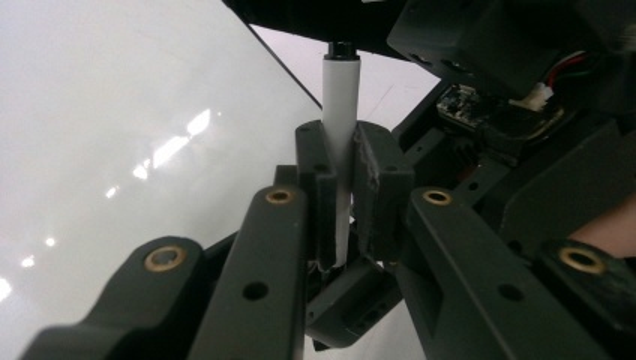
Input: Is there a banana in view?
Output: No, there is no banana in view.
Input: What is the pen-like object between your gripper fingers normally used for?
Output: It looks like a marker, which is normally used for writing or drawing.
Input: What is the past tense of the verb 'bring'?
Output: Brought
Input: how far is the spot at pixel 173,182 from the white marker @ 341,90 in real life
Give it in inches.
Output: The white marker @ 341,90 and the spot at pixel 173,182 sit about 5.1 inches from each other.
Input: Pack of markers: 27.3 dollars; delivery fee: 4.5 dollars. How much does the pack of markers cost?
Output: The pack of markers costs 27.3 dollars.
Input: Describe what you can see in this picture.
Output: Dark gripper jaws hold a slim white pen-like object with a black end, over a shiny pale surface, with dark mechanical parts and some wires to the right.
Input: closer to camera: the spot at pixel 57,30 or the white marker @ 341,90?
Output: In the depth comparison of the spot at pixel 57,30 and the white marker @ 341,90, the closer one is the white marker @ 341,90.
